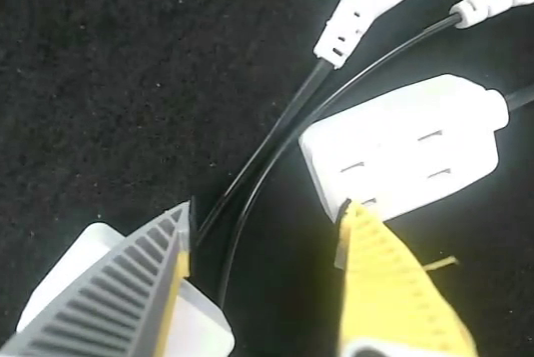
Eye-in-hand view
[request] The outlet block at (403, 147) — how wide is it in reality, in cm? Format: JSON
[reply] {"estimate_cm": 3.2}
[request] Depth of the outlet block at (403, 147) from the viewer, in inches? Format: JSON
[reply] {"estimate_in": 4.7}
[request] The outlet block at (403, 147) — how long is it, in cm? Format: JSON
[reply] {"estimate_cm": 5.9}
